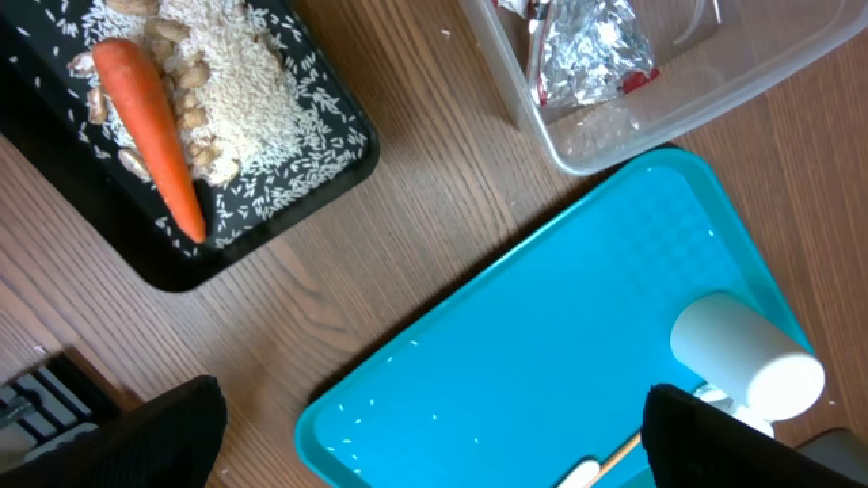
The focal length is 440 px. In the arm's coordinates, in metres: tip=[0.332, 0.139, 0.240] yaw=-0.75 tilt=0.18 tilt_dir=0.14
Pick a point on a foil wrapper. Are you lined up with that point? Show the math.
Foil wrapper: pixel (592, 54)
Going straight down, the gripper lands at: (398, 185)
Offset right in the picture ≈ 0.126 m
Offset up in the picture ≈ 0.091 m
Picture right, in the arm's axes = (cos(yaw), sin(yaw)) = (cos(-0.75), sin(-0.75)) = (0.732, -0.682)
Picture up, in the arm's axes = (-sin(yaw), cos(yaw)) = (0.682, 0.732)
Move = offset right · picture right + offset up · picture up = 0.126 · (0.732, -0.682) + 0.091 · (0.682, 0.732) = (0.154, -0.019) m
Target = tip + move = (0.332, 0.139) + (0.154, -0.019) = (0.486, 0.120) m
Length of the move = √(0.154² + (-0.019)²) = 0.155 m
Lined up (within 0.02 m)? 0.155 ≥ 0.02, so no
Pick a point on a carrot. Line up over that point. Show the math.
Carrot: pixel (125, 68)
Going straight down, the gripper lands at: (398, 185)
Offset right in the picture ≈ -0.158 m
Offset up in the picture ≈ 0.077 m
Picture right, in the arm's axes = (cos(yaw), sin(yaw)) = (cos(-0.75), sin(-0.75)) = (0.732, -0.682)
Picture up, in the arm's axes = (-sin(yaw), cos(yaw)) = (0.682, 0.732)
Move = offset right · picture right + offset up · picture up = -0.158 · (0.732, -0.682) + 0.077 · (0.682, 0.732) = (-0.063, 0.164) m
Target = tip + move = (0.332, 0.139) + (-0.063, 0.164) = (0.269, 0.303) m
Length of the move = √((-0.063)² + 0.164²) = 0.176 m
Lined up before the move (within 0.02 m)? 0.176 ≥ 0.02, so no
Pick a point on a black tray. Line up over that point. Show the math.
Black tray: pixel (115, 201)
Going straight down, the gripper lands at: (398, 185)
Offset right in the picture ≈ -0.196 m
Offset up in the picture ≈ -0.008 m
Picture right, in the arm's axes = (cos(yaw), sin(yaw)) = (cos(-0.75), sin(-0.75)) = (0.732, -0.682)
Picture up, in the arm's axes = (-sin(yaw), cos(yaw)) = (0.682, 0.732)
Move = offset right · picture right + offset up · picture up = -0.196 · (0.732, -0.682) + (-0.008) · (0.682, 0.732) = (-0.149, 0.128) m
Target = tip + move = (0.332, 0.139) + (-0.149, 0.128) = (0.183, 0.267) m
Length of the move = √((-0.149)² + 0.128²) = 0.196 m
Lined up before the move (within 0.02 m)? 0.196 ≥ 0.02, so no
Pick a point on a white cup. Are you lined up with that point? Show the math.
White cup: pixel (727, 343)
Going straight down, the gripper lands at: (398, 185)
Offset right in the picture ≈ 0.251 m
Offset up in the picture ≈ -0.114 m
Picture right, in the arm's axes = (cos(yaw), sin(yaw)) = (cos(-0.75), sin(-0.75)) = (0.732, -0.682)
Picture up, in the arm's axes = (-sin(yaw), cos(yaw)) = (0.682, 0.732)
Move = offset right · picture right + offset up · picture up = 0.251 · (0.732, -0.682) + (-0.114) · (0.682, 0.732) = (0.106, -0.255) m
Target = tip + move = (0.332, 0.139) + (0.106, -0.255) = (0.438, -0.116) m
Length of the move = √(0.106² + (-0.255)²) = 0.276 m
Lined up (within 0.02 m)? 0.276 ≥ 0.02, so no
